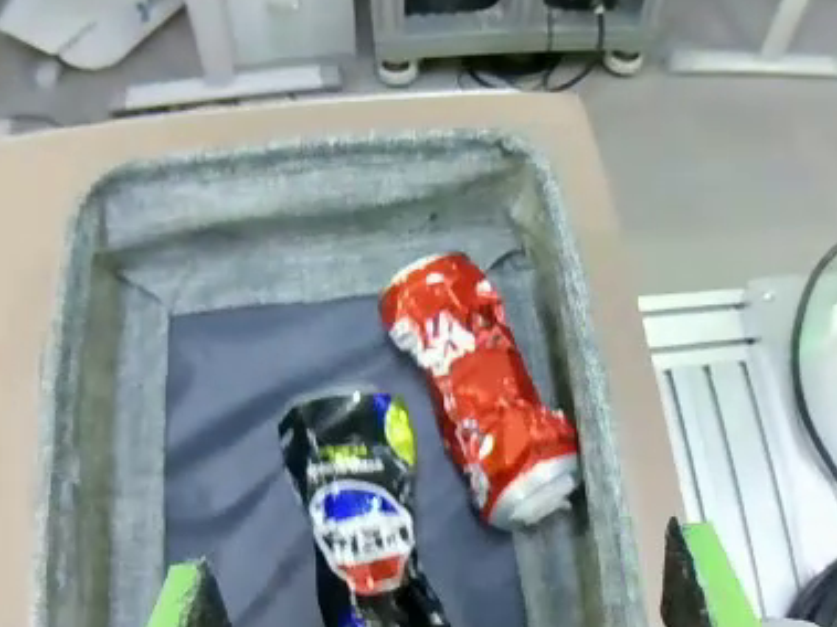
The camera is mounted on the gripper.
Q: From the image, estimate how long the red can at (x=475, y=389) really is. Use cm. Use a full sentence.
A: The longest side of the red can at (x=475, y=389) is approximately 12.9 centimetres.
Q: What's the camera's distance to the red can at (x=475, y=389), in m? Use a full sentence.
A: The red can at (x=475, y=389) lies at roughly 0.345 metres from the camera.
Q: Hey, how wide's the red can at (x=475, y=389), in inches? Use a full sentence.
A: The width across the red can at (x=475, y=389) works out to 1.7 inches.
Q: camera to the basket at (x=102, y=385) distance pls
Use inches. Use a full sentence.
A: Relative to the camera, the basket at (x=102, y=385) sits at a depth of 14.3 inches.
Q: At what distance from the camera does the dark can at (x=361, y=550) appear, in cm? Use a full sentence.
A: The dark can at (x=361, y=550) has a depth from the camera of 30.4 centimetres.
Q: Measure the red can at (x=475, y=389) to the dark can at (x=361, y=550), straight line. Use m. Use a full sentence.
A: A string stretched from the red can at (x=475, y=389) to the dark can at (x=361, y=550) would measure 0.088 metres.
